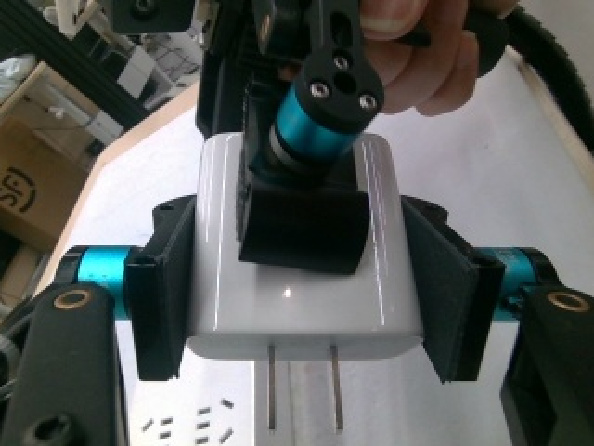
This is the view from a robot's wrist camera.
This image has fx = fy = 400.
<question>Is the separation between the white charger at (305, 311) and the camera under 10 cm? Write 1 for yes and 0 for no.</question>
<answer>1</answer>
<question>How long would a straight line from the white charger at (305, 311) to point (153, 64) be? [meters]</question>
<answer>Roughly 2.916 m</answer>
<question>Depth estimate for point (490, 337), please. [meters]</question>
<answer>Roughly 0.167 m</answer>
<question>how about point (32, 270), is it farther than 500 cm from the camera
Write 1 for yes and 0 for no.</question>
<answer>0</answer>
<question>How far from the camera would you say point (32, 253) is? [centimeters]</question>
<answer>Roughly 247.7 cm</answer>
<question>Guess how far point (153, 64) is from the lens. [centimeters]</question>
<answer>Roughly 261.1 cm</answer>
